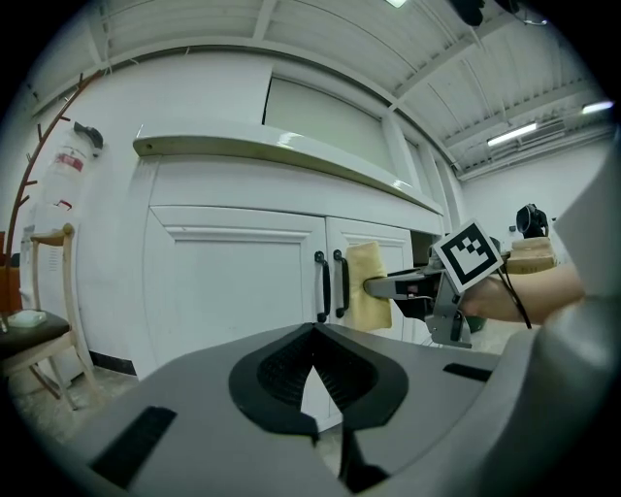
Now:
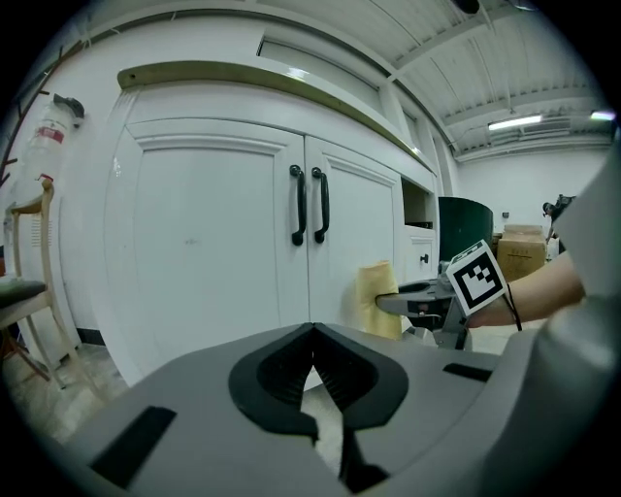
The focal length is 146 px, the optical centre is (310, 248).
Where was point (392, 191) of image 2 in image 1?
[402, 250]
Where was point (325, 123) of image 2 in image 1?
[342, 198]
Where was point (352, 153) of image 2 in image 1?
[367, 224]
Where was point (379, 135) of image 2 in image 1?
[390, 194]
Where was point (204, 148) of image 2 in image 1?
[235, 241]
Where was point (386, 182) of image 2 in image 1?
[397, 244]
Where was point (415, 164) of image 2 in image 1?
[423, 212]
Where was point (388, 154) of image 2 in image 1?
[398, 213]
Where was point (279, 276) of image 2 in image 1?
hidden
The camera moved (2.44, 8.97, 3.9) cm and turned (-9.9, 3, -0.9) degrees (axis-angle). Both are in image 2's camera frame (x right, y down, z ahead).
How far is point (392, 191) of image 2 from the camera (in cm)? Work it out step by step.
In image 1: (402, 250)
Lens distortion: too large to triangulate
Estimated depth ≈ 32.8 cm
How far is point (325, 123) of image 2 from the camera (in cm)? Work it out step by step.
In image 1: (342, 198)
Lens distortion: too large to triangulate
Estimated depth ≈ 23.0 cm
